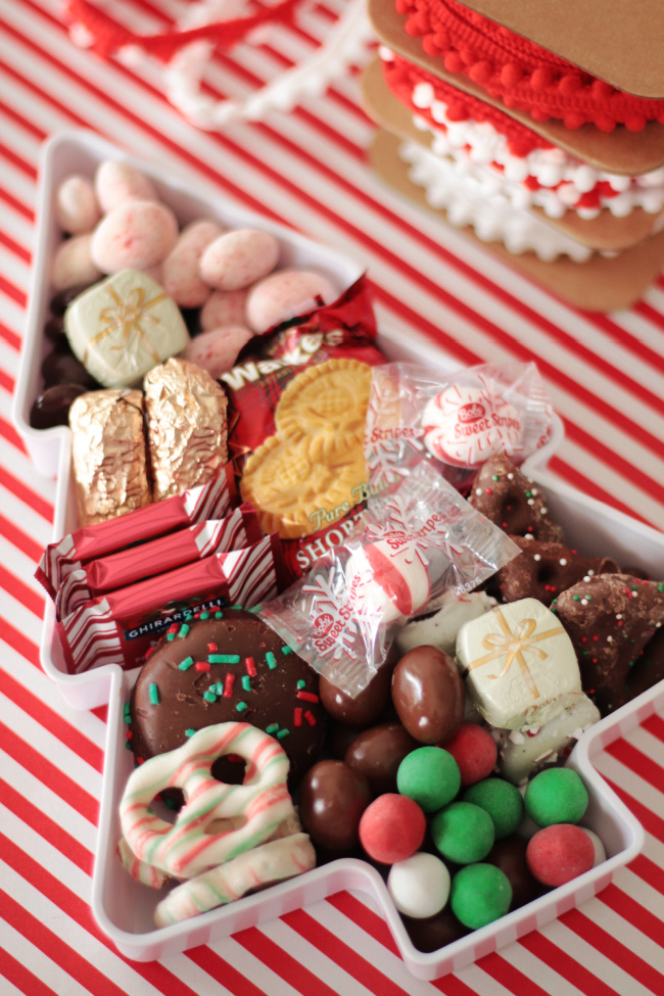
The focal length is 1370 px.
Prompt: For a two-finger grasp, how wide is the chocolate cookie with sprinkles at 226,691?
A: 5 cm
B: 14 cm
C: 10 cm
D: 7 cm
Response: A

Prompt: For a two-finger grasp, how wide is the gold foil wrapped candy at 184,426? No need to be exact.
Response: 2 cm

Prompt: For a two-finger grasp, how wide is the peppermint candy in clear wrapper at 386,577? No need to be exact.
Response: 3 cm

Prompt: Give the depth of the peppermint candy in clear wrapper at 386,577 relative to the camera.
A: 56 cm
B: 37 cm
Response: B

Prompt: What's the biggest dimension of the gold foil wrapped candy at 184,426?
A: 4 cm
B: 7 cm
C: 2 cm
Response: A

